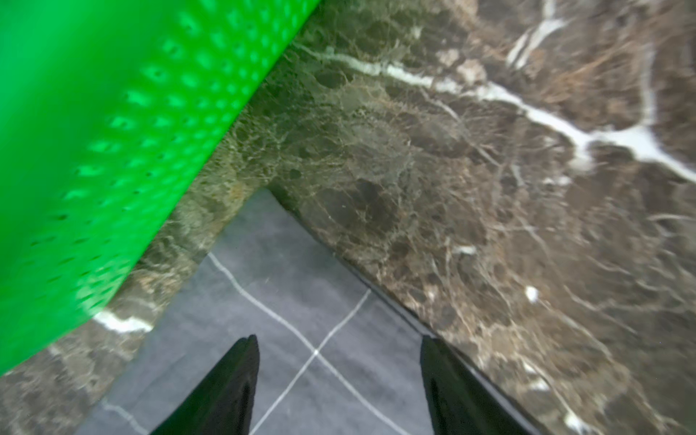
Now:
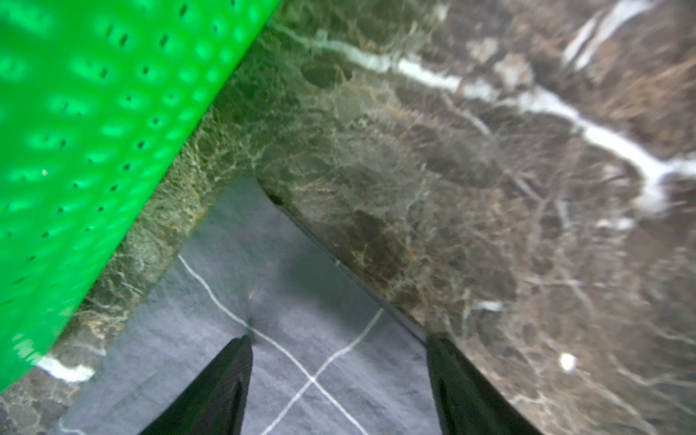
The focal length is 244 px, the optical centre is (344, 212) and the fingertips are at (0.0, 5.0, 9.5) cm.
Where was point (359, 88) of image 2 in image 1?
[358, 87]
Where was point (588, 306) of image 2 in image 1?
[543, 247]
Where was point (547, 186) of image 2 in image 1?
[503, 154]
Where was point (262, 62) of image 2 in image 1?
[286, 70]
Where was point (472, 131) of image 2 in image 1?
[444, 115]
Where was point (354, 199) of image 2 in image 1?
[357, 170]
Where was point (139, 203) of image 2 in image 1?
[186, 183]
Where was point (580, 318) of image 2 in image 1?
[538, 257]
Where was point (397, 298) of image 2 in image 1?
[393, 247]
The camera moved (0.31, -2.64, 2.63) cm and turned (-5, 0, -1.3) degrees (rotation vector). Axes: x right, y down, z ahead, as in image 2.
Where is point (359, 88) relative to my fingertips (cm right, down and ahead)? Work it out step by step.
Same point in image 1: (358, 87)
Lens distortion: small, but non-square pixels can throw off triangulation
Estimated depth ≈ 9.4 cm
Right of the camera ≈ 0.6 cm
Down from the camera ≈ -4.5 cm
Offset = (right, down, depth) - fingertips = (0.6, -4.5, 9.4) - (0.0, 5.0, 9.5) = (0.6, -9.5, -0.1) cm
Is that point where the fingertips would close? no
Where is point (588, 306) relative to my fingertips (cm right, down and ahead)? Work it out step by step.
Same point in image 1: (543, 247)
Lens distortion: small
Without the rotation = (543, 247) rotated by (5, 0, 1.3) degrees = (541, 230)
Parallax in y = 230 - 306 = -76 px
Pixels from centre = 230 - 212 = 18 px
Depth = (focal length × move down - pixels from centre × move ahead) / parallax = (244 × (-2.64) - 18 × 2.63) / (-76) = (-644.16 - 47.34) / (-76) = -691.5 / (-76) = 9.1 cm
Right of the camera ≈ 9.2 cm
Down from the camera ≈ 3.3 cm
Offset = (right, down, depth) - fingertips = (9.2, 3.3, 9.1) - (0.0, 5.0, 9.5) = (9.2, -1.7, -0.4) cm
Is that point where the fingertips would close? no
